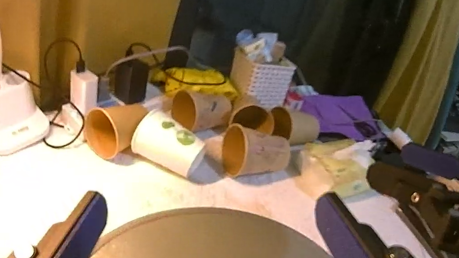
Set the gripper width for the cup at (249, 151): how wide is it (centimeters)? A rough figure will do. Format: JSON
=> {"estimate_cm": 6}
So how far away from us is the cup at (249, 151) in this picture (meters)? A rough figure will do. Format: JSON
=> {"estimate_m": 0.35}
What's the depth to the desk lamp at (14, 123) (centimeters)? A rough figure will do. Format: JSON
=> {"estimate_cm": 33}
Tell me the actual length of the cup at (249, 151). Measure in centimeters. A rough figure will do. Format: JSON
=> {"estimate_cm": 10}
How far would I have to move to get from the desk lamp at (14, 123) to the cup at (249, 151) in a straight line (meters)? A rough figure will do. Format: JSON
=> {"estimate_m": 0.34}
